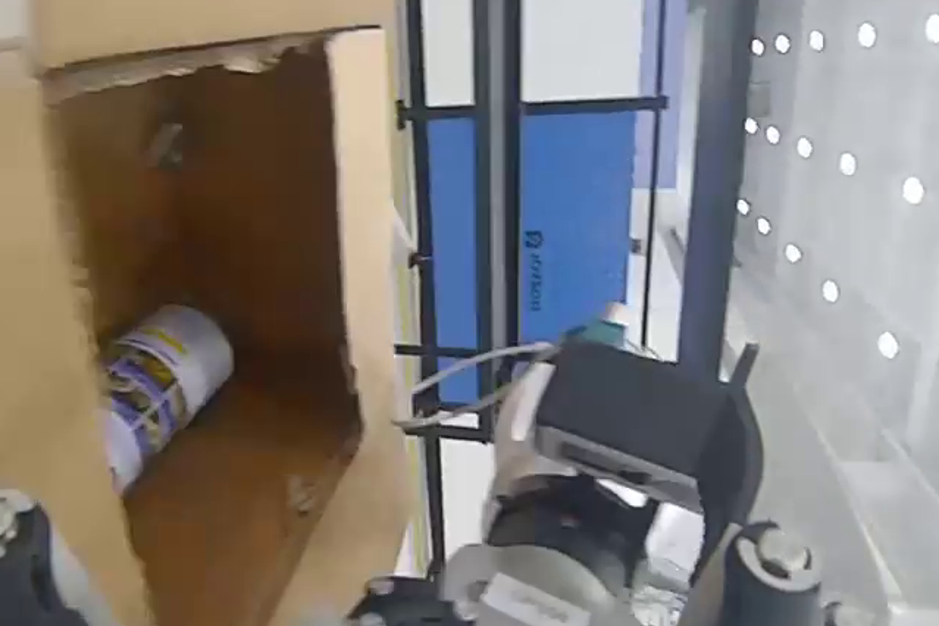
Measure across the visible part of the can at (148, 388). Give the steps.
Real size ~ 6.1 cm
Edges: (107, 350), (188, 425)
Size in pixels = sqrt((188 - 107)**2 + (425 - 350)**2) = 110 px
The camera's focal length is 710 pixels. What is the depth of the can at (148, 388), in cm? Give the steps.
Distance = focal length * real size / size in pixels = 710 * 6.1 / 110 = 39.4 cm
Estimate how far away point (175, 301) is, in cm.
49.3
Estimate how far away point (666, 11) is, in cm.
277.4
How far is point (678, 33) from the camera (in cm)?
280.7
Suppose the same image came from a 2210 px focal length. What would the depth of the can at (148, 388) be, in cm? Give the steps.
Distance = focal length * real size / size in pixels = 2210 * 6.1 / 110 = 122.6 cm
